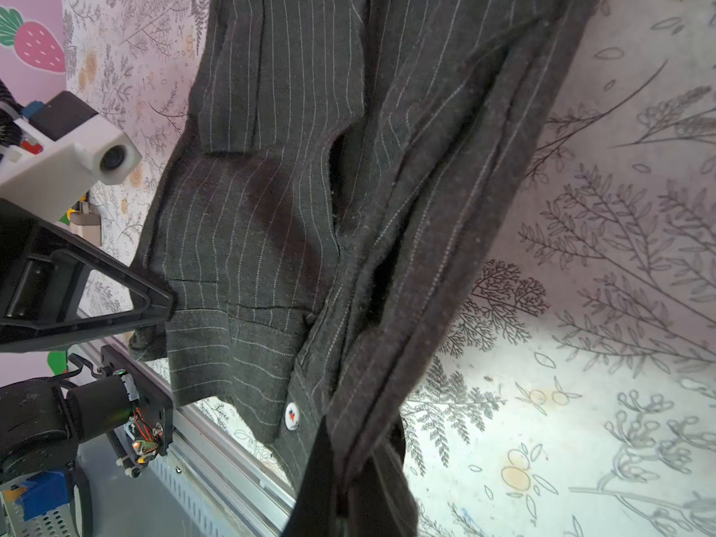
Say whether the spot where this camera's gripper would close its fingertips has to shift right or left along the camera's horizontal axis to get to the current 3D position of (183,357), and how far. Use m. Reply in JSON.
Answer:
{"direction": "left", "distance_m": 0.100}

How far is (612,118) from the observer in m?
0.126

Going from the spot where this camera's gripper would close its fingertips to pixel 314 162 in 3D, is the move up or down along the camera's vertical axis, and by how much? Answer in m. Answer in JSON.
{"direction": "up", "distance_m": 0.103}

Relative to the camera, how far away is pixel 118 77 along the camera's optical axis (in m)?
0.354

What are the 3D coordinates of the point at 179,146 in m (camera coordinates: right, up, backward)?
(-0.127, 0.081, -0.205)

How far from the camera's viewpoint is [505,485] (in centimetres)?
16.3

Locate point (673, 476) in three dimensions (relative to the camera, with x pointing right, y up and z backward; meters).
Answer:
(0.125, -0.077, -0.128)

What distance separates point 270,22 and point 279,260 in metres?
0.145

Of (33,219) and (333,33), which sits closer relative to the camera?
(33,219)

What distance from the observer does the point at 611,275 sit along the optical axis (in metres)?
0.131

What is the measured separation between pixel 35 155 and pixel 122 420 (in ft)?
1.193

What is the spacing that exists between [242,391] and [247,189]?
0.114m

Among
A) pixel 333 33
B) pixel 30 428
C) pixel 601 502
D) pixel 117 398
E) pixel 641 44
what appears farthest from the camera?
pixel 117 398

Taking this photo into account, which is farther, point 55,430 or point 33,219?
point 55,430

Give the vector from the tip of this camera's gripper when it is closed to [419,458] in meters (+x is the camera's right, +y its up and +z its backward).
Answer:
(0.042, -0.060, -0.092)

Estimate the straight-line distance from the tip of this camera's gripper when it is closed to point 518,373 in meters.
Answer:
0.103

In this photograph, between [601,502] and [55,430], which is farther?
[55,430]

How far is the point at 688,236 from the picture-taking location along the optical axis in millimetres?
119

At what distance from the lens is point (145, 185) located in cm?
34.4

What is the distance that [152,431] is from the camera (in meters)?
0.361

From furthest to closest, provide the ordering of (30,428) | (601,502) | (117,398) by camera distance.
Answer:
(117,398) → (30,428) → (601,502)

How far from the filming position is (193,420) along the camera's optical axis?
334 mm

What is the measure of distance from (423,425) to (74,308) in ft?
0.632

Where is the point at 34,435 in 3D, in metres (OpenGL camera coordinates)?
(-0.325, -0.156, -0.288)

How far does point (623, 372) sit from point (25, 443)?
48.2 centimetres

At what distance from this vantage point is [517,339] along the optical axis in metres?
0.153
